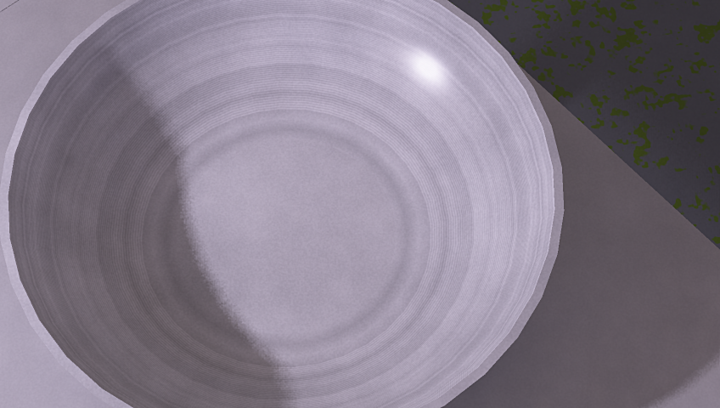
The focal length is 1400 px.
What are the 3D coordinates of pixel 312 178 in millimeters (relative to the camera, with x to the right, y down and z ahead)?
(-17, -9, 500)

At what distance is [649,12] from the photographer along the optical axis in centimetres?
117.1

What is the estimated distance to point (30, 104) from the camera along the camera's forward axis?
0.470 m

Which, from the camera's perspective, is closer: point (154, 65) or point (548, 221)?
point (548, 221)

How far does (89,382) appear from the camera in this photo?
0.424m

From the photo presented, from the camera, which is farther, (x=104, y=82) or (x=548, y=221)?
(x=104, y=82)

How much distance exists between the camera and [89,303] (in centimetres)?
46.1

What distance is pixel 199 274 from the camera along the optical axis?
48.3 cm

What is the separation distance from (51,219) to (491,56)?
0.159 m

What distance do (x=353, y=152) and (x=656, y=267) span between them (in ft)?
0.375

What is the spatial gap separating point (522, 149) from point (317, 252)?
7.9 cm

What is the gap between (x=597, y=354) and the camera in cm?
47.5

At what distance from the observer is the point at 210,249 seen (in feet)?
1.598

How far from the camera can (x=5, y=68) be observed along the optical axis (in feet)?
1.725

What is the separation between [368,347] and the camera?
18.47 inches

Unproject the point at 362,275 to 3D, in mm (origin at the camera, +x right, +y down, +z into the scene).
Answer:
(1, 25, 483)

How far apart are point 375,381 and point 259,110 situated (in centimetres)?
11.6

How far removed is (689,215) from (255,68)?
0.643 meters

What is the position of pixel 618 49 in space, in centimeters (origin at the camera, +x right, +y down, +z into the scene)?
(21.2, -12.6, 115.3)

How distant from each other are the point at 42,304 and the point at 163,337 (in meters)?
0.044
